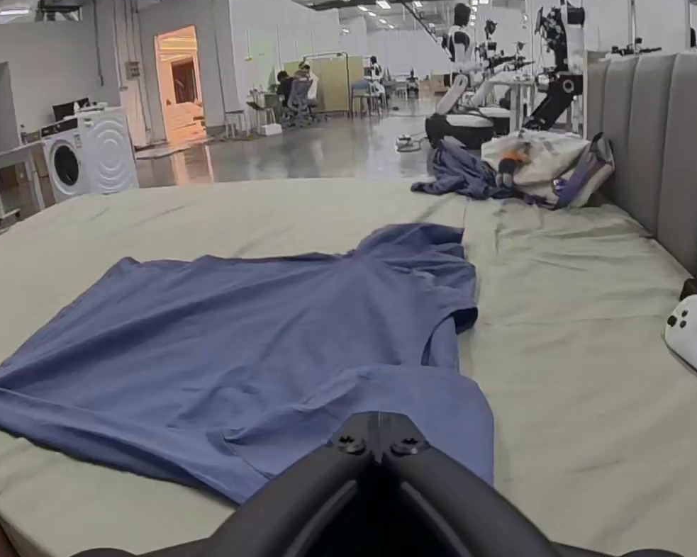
Which is farther away in this picture, the surface at [187, 404] or the surface at [318, 476]? -> the surface at [187, 404]
distance camera the surface at [516, 164] -> 903mm
Can you tell how far the surface at [77, 432] is from the camera? -> 312mm
